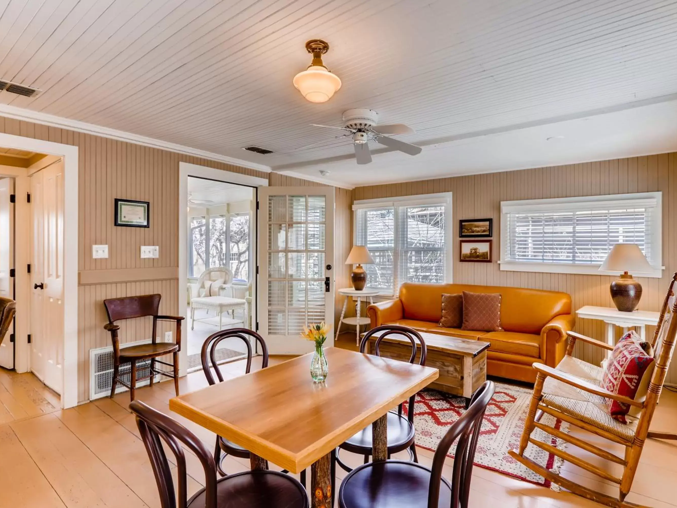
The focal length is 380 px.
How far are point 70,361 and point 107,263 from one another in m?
0.88

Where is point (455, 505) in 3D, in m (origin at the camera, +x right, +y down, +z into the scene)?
(0.38, 0.82, 1.23)

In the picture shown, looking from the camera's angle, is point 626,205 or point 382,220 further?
point 382,220

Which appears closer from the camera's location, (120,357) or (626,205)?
(120,357)

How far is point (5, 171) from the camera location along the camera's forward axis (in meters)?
4.05

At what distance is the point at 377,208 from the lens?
19.7 feet

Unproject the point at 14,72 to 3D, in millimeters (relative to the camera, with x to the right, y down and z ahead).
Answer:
(-1973, -1108, 2402)

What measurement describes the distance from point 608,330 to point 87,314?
487 centimetres

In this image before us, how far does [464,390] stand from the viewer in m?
3.15

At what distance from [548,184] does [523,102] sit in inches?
85.3

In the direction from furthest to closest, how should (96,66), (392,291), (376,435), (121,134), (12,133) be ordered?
(392,291)
(121,134)
(12,133)
(96,66)
(376,435)

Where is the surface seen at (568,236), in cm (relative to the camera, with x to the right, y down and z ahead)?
(269, -20, 436)

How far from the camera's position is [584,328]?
13.9 feet

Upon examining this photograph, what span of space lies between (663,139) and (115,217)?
5.09 m

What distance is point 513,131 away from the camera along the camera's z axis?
327cm

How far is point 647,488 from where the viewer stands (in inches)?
83.2

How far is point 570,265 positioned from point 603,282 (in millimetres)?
365

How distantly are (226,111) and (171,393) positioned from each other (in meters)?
2.56

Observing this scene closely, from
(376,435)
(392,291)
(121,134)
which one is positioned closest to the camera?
(376,435)

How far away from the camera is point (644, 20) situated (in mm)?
1719

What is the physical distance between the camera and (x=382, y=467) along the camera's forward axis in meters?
1.59

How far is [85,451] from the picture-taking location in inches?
102
